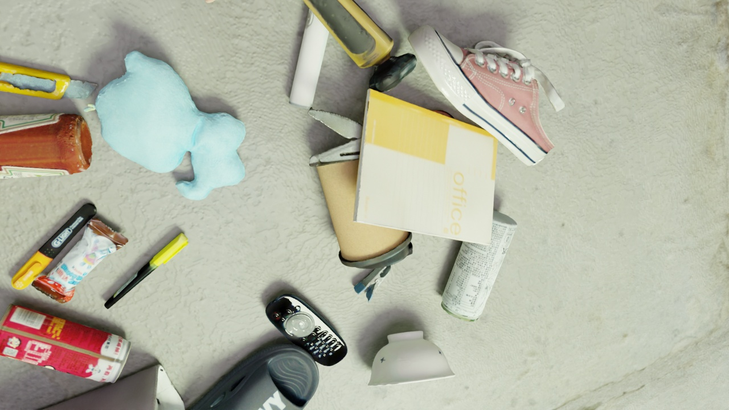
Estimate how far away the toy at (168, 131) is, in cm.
54.0
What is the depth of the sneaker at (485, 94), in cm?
59.4
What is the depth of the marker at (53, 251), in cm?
56.4
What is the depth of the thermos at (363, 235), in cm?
61.3
